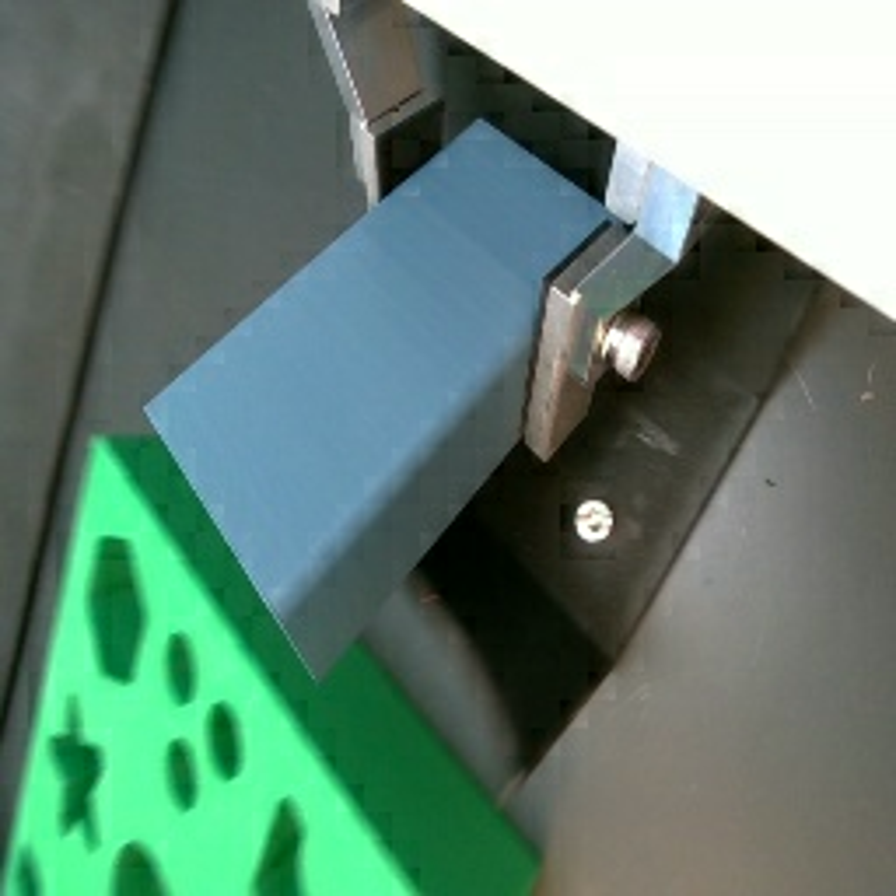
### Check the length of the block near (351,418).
10.8 centimeters.

